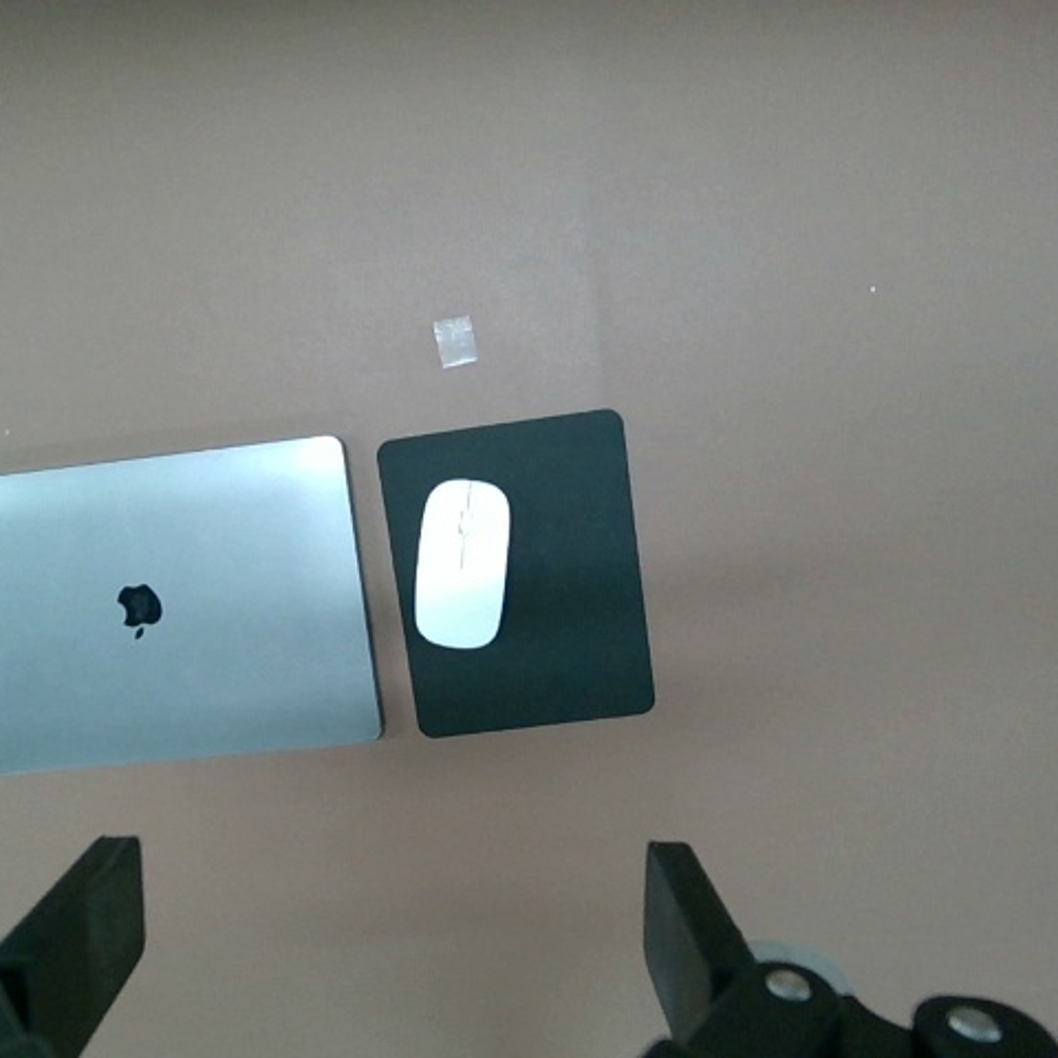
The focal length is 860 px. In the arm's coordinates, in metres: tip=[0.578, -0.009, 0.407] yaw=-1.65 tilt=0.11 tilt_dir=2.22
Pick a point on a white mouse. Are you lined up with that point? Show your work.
White mouse: at (466, 534)
Going straight down, the gripper lands at: (483, 535)
Offset right in the picture ~ -0.012 m
Offset up in the picture ~ 0.001 m
Picture right, in the arm's axes = (cos(yaw), sin(yaw)) = (cos(-1.65), sin(-1.65)) = (-0.079, -0.997)
Picture up, in the arm's axes = (-sin(yaw), cos(yaw)) = (0.997, -0.079)
Move = offset right * picture right + offset up * picture up = -0.012 * (-0.079, -0.997) + 0.001 * (0.997, -0.079) = (0.002, 0.012) m
New position = tip + move = (0.578, -0.009) + (0.002, 0.012) = (0.580, 0.003) m
Length of the move = sqrt(0.002**2 + 0.012**2) = 0.012 m
Lined up (within 0.02 m)? 0.012 < 0.02, so yes
